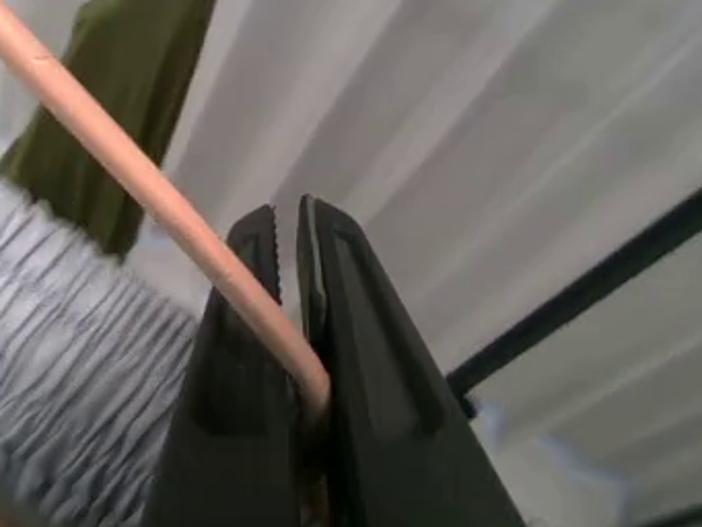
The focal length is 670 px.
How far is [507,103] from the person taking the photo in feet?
3.625

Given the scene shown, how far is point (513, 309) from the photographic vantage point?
1431mm

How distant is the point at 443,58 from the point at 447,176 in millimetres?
229

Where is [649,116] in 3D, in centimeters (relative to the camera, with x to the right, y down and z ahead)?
(44.1, -22.3, 108.3)

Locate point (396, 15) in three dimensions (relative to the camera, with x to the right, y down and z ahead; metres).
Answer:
(0.064, -0.375, 1.016)

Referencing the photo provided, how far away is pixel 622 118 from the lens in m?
1.093

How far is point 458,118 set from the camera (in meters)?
1.124

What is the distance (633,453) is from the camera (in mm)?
1690

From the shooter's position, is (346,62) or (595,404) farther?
(595,404)

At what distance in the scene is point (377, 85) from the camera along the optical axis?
1105 mm

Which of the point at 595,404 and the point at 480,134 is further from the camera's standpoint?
the point at 595,404

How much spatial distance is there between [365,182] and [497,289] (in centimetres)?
36.5

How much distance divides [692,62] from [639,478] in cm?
110.1

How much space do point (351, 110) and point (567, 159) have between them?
0.362 m

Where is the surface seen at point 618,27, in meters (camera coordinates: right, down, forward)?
(0.369, -0.333, 0.999)

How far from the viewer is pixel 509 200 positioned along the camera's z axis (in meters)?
1.238

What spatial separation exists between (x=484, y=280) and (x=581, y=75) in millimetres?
469

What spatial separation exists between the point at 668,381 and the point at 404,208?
0.670m

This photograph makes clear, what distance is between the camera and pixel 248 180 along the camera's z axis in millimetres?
1333

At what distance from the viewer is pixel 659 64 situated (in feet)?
3.369
